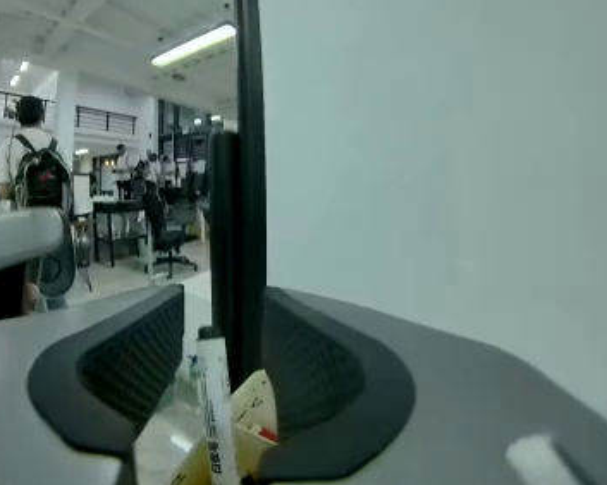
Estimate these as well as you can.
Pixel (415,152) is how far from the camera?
Around 5.0 inches.
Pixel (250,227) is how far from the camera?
Around 6.7 inches.
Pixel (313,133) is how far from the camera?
Around 5.5 inches.
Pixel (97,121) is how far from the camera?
Around 92.7 inches.
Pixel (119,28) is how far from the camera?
Around 64.5 inches.
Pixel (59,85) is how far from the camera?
Around 67.4 inches.
